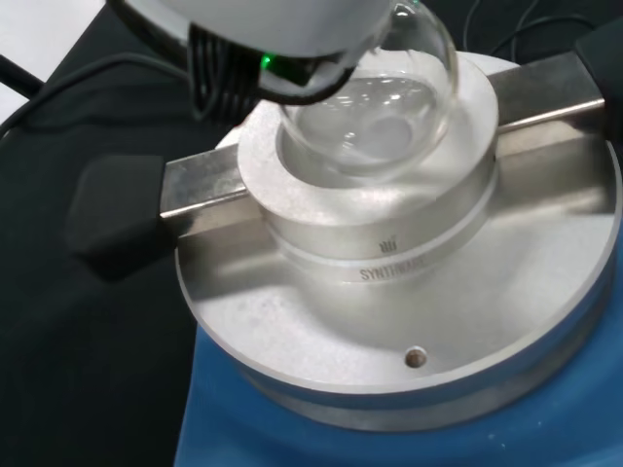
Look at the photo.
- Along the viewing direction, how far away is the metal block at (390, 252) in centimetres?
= 16.5
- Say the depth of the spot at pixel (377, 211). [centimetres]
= 15.7
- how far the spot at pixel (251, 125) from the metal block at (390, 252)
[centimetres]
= 6.4
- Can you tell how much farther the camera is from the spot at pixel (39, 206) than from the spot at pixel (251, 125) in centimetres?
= 19.1
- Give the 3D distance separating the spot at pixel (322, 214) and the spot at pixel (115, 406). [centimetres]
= 17.1
